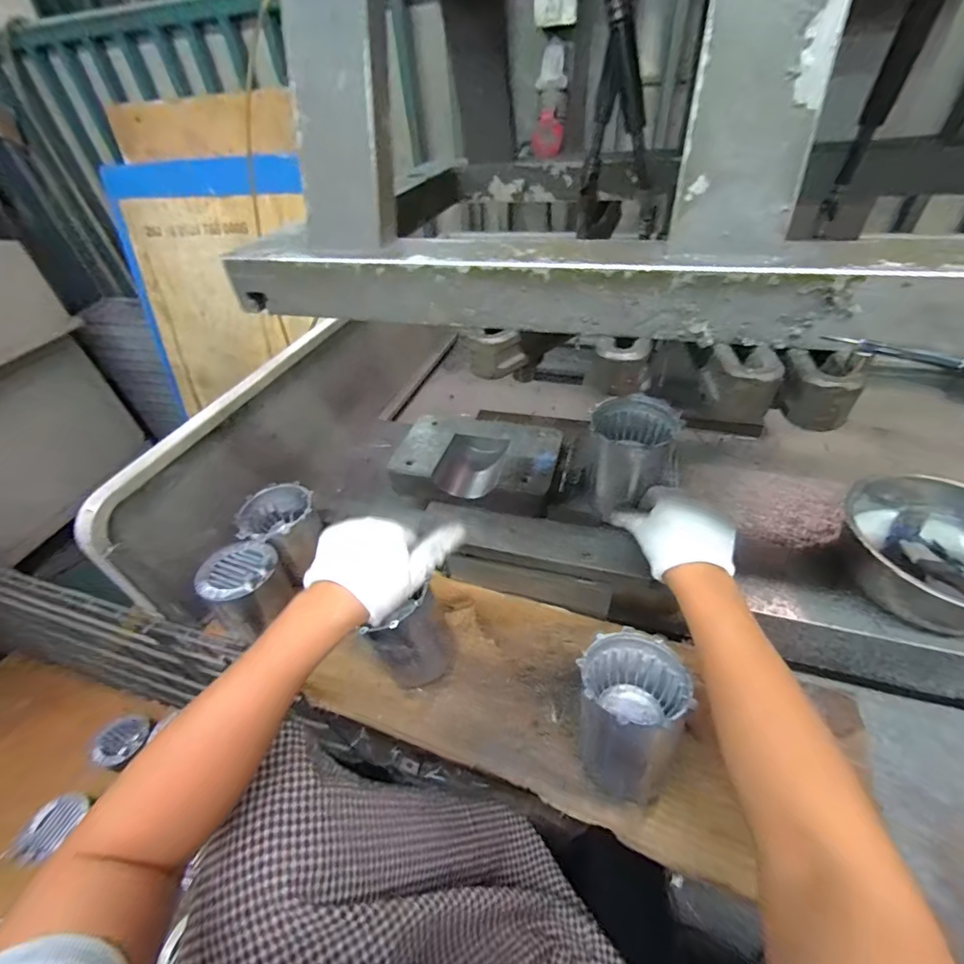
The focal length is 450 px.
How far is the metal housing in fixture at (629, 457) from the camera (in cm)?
52.0
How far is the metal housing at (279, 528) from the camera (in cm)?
59.4
